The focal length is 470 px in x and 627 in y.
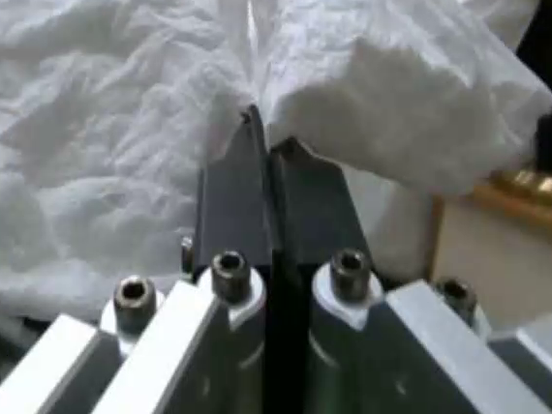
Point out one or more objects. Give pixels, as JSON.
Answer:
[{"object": "tissue", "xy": [51, 133]}]

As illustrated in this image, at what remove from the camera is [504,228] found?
733mm

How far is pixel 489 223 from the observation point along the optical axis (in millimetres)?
757

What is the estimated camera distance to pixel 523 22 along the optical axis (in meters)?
0.911

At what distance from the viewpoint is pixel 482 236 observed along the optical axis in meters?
0.767

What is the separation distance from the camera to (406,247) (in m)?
0.845
